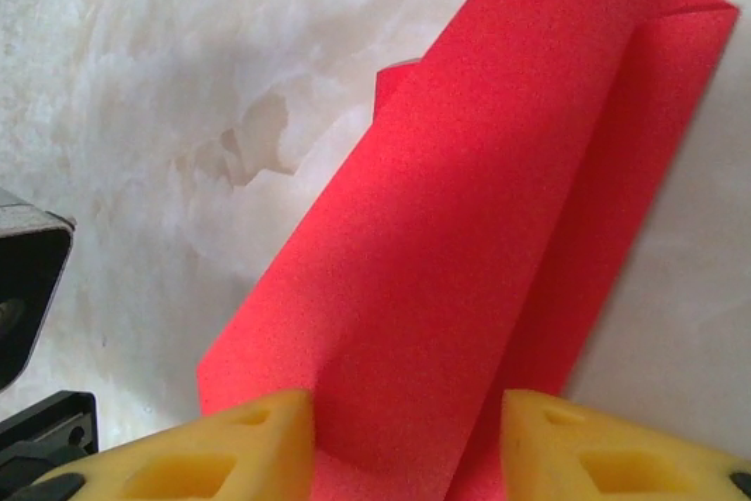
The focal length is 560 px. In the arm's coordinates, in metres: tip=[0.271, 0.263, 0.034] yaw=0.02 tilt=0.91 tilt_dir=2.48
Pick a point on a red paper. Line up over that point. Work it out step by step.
Red paper: at (490, 231)
Spot straight below the gripper: (427, 412)
Gap right in the picture: about 0.011 m
Gap up in the picture: about 0.032 m
Picture right, in the arm's axes = (cos(yaw), sin(yaw)) = (cos(0.02), sin(0.02)) = (1.000, 0.020)
Picture up, in the arm's axes = (-sin(yaw), cos(yaw)) = (-0.020, 1.000)
Move = gap right * picture right + gap up * picture up = 0.011 * (1.000, 0.020) + 0.032 * (-0.020, 1.000) = (0.010, 0.032) m
New position = tip + move = (0.271, 0.263) + (0.010, 0.032) = (0.281, 0.295) m
Distance to move = sqrt(0.010^2 + 0.032^2) = 0.034 m
Lined up before moving (within 0.02 m)? 0.034 >= 0.02, so no
